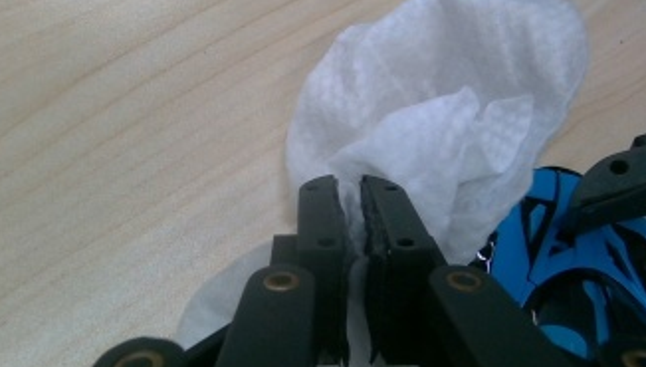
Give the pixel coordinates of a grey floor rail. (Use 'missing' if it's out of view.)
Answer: missing
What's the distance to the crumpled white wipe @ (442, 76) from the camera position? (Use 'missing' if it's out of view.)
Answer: Depth: 10.6cm.
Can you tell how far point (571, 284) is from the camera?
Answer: Point (571, 284) sits about 9.7cm away.
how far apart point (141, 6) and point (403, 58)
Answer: approx 8.3cm
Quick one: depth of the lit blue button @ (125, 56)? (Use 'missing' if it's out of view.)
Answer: missing
